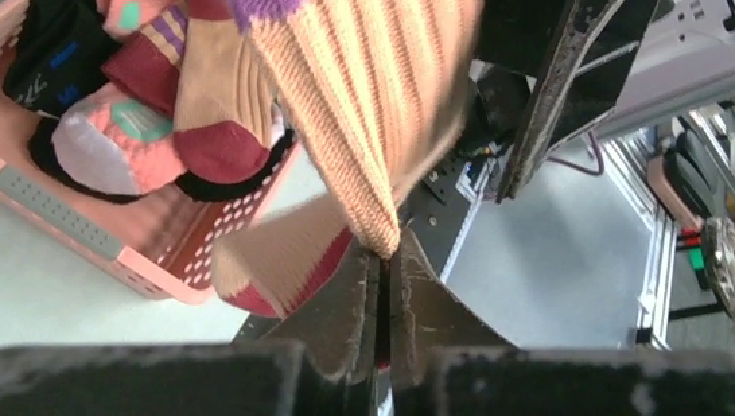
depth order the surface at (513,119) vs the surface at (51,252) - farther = the surface at (513,119)
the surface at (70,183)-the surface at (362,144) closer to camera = the surface at (362,144)
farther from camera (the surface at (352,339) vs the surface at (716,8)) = the surface at (716,8)
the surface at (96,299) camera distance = 425 millimetres
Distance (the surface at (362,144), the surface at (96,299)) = 371 millimetres
